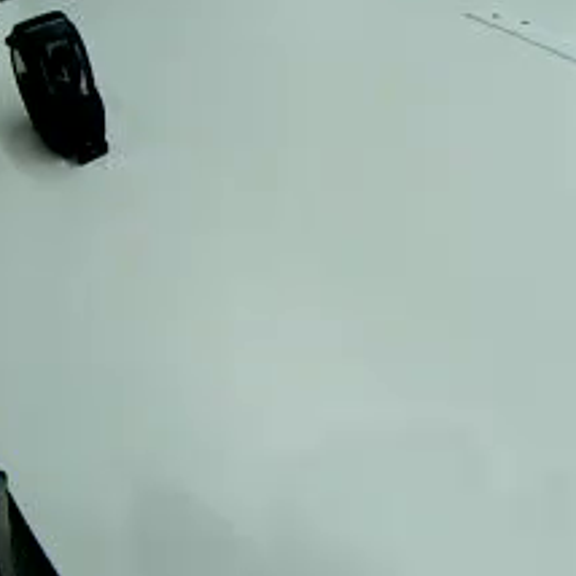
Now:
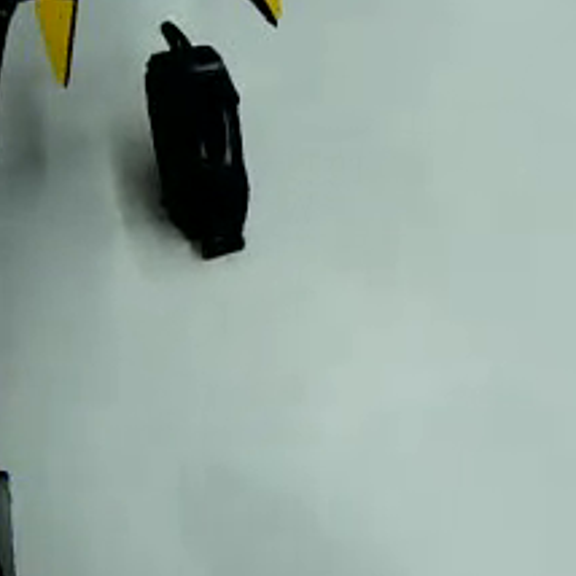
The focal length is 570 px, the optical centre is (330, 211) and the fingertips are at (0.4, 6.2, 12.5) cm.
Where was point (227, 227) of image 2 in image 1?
[94, 136]
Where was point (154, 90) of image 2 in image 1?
[16, 51]
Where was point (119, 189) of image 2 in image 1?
[1, 141]
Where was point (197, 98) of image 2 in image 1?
[52, 43]
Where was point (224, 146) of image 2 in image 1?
[80, 77]
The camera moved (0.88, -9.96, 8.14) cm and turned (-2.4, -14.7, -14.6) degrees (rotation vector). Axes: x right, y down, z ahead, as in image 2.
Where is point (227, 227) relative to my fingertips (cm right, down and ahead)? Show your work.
In image 1: (94, 136)
Lens distortion: too large to triangulate
Depth by eye ≈ 30.0 cm
Right of the camera = (x - centre x) × depth / focal length = (227 - 330) × 30.0 / 570 = -5.4 cm
Down from the camera = (y - centre y) × depth / focal length = (227 - 211) × 30.0 / 570 = 0.8 cm
Offset = (right, down, depth) - fingertips = (-5.4, 0.8, 30.0) - (0.4, 6.2, 12.5) = (-5.8, -5.4, 17.5) cm
Between the fingers? no
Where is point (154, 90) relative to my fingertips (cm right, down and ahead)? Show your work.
In image 1: (16, 51)
Lens distortion: too large to triangulate
Depth by eye ≈ 28.0 cm
Right of the camera ≈ -9.1 cm
Down from the camera ≈ -6.3 cm
Offset = (right, down, depth) - fingertips = (-9.1, -6.3, 28.0) - (0.4, 6.2, 12.5) = (-9.5, -12.5, 15.5) cm
Between the fingers? no
